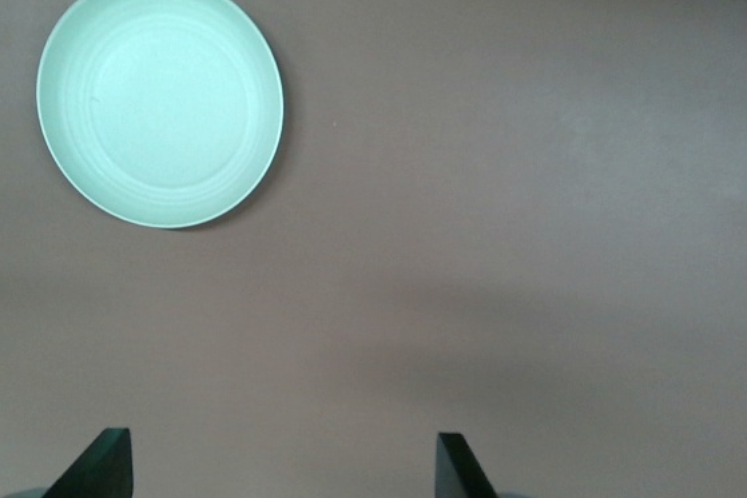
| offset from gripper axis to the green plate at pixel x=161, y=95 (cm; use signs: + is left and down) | [14, -17] |
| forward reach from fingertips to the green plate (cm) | 36 |
